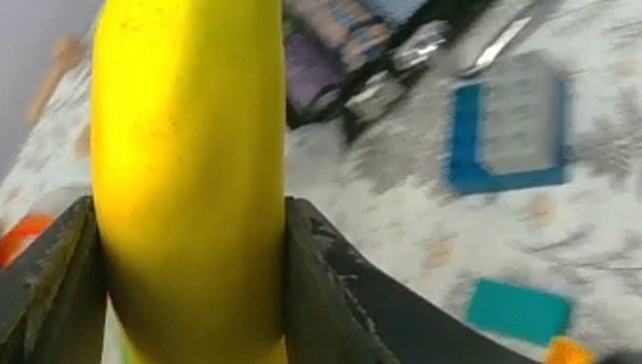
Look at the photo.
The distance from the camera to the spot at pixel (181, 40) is 0.100 metres.
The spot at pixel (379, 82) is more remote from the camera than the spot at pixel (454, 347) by 0.444 metres.
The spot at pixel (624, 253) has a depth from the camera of 0.427 metres.
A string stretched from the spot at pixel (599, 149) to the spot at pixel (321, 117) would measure 0.168 metres.
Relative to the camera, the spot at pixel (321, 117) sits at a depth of 0.535 metres.
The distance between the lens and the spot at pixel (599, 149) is 0.456 metres.
